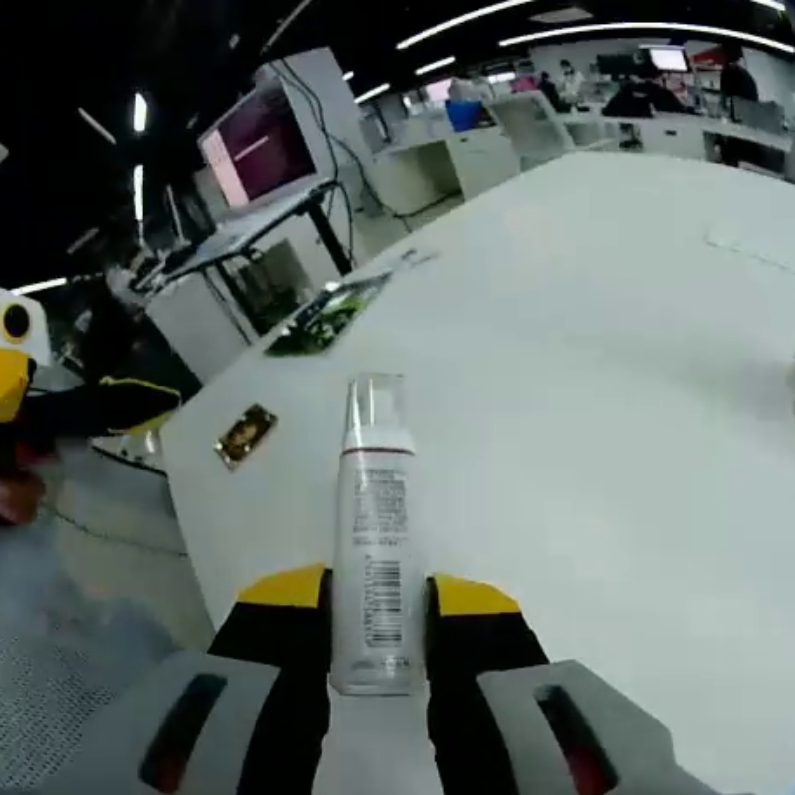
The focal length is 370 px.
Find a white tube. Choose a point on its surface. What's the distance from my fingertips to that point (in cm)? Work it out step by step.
Where the fingertips would meet: at (407, 555), depth ≈ 12.8 cm
White tube: at (378, 616), depth ≈ 9.0 cm
Forward = object depth - fingertip depth = 9.0 - 12.8 = -3.8 cm
Right of the fingertips ≈ -1.1 cm
Down from the fingertips ≈ 0.3 cm
Distance = sqrt(forward^2 + right^2 + down^2) = sqrt((-3.8)^2 + (-1.1)^2 + 0.3^2) = 4.0 cm
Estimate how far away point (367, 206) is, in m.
3.839
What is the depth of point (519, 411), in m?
0.219
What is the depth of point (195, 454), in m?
0.336
